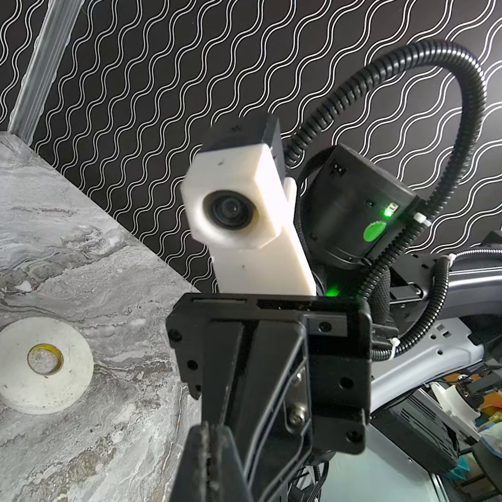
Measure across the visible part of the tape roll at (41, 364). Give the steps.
Physical span ≈ 11.8 cm
Edges: (41, 317), (41, 413)
Span in the image = 413 - 317 = 96 px
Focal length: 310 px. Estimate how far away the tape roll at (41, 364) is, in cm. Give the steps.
Depth = focal length · physical span / span in the image = 310 · 11.8 / 96 = 38.1 cm
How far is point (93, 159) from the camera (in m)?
0.737
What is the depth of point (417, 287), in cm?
26.9
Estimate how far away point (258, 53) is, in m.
0.566
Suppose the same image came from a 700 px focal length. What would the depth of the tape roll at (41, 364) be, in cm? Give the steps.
Depth = focal length · physical span / span in the image = 700 · 11.8 / 96 = 86.0 cm
